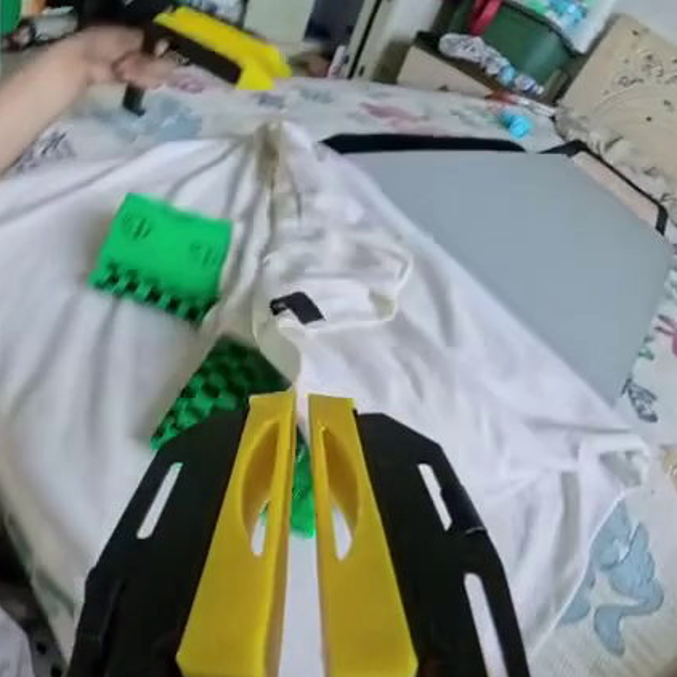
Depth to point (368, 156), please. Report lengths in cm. Roughly 72 cm.
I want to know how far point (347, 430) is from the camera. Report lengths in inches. 4 in, roughly.
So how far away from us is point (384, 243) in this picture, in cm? 50 cm, roughly.
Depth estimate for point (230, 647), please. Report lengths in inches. I'd say 2 in.
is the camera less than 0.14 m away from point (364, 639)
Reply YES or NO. YES
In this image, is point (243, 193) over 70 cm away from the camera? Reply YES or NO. NO
